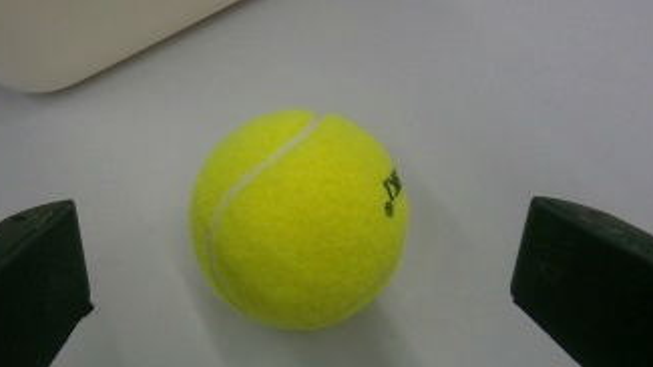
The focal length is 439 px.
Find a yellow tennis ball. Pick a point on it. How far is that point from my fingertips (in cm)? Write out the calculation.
Where the fingertips would meet: pixel (303, 247), depth ≈ 11.2 cm
Yellow tennis ball: pixel (300, 217), depth ≈ 10.8 cm
Forward = object depth - fingertip depth = 10.8 - 11.2 = -0.4 cm
Right of the fingertips ≈ -0.1 cm
Down from the fingertips ≈ -0.8 cm
Total distance = √(forward² + right² + down²) = √((-0.4)² + (-0.1)² + (-0.8)²) = 0.9 cm
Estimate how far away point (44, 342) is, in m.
0.08
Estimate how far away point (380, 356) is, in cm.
15.0
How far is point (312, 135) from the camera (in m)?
0.12
